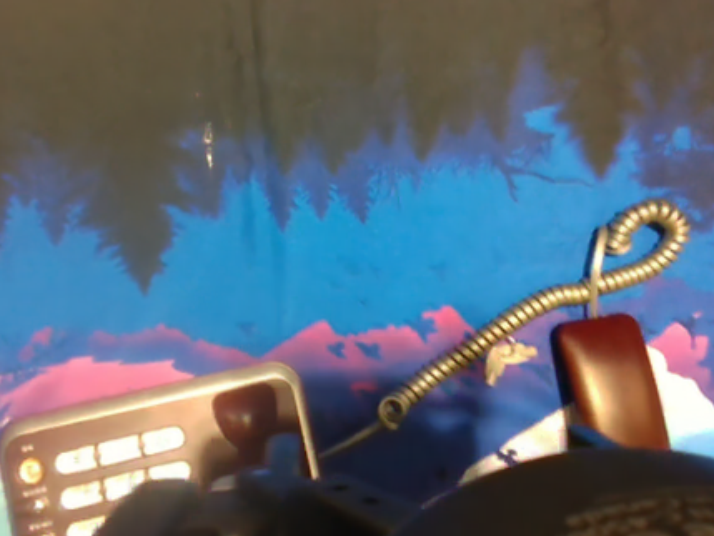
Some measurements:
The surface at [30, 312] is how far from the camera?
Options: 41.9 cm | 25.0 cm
41.9 cm
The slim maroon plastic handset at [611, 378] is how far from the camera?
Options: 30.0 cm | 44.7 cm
44.7 cm
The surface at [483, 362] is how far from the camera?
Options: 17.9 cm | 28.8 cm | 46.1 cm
46.1 cm
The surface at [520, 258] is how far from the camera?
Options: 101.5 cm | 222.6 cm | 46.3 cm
46.3 cm
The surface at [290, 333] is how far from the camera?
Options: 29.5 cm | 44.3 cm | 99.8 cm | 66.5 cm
44.3 cm
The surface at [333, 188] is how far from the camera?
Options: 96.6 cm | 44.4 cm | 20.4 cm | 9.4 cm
44.4 cm
